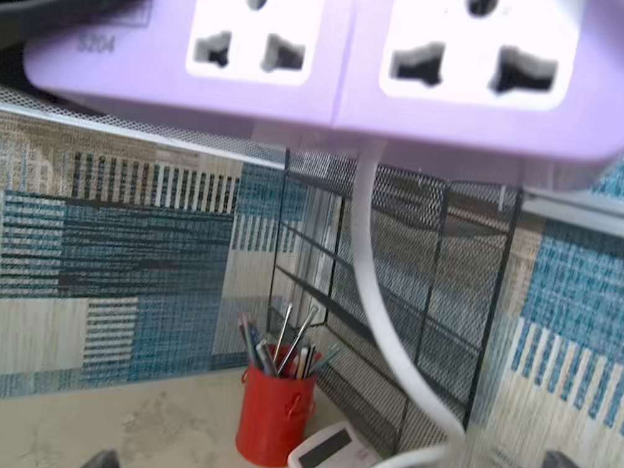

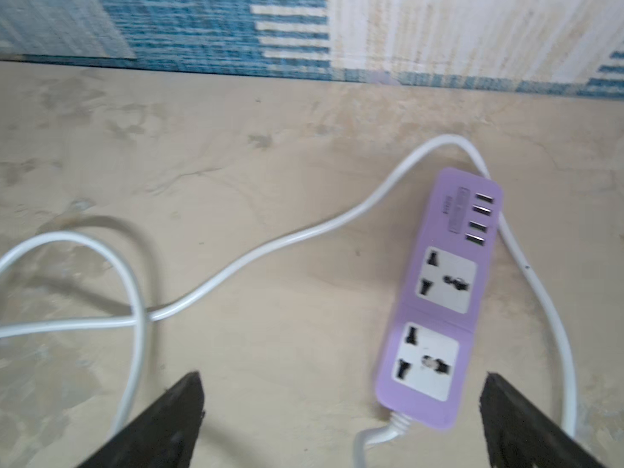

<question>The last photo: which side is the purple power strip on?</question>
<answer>Right</answer>
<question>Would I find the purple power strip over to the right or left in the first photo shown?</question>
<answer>Right</answer>
